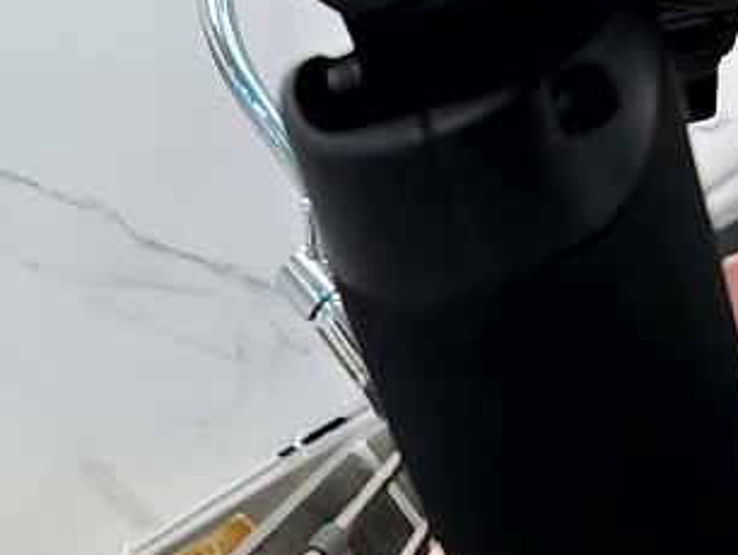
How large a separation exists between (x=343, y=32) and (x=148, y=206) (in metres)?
0.173

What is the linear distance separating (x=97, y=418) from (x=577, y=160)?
1.793 ft

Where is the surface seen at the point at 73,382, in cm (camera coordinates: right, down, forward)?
(-20.4, 7.5, 54.5)

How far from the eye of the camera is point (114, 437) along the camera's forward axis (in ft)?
1.792

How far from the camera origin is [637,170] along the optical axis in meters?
0.051

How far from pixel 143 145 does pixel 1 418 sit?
0.223m

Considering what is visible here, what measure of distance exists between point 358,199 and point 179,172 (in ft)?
1.560

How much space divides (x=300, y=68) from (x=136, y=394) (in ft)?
1.683

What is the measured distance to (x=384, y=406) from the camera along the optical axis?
0.197 ft

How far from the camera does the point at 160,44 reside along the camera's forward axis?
503 millimetres

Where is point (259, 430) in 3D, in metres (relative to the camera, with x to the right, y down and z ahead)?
(-0.077, 0.110, 0.528)

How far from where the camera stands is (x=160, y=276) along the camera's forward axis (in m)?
0.525

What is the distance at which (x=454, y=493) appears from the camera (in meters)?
0.058

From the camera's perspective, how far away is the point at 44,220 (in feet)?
1.746

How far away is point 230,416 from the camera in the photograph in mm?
530

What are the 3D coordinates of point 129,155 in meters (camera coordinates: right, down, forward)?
(-0.153, -0.078, 0.516)

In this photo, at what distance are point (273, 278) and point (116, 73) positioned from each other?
6.30 inches

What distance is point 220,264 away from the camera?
0.517 metres
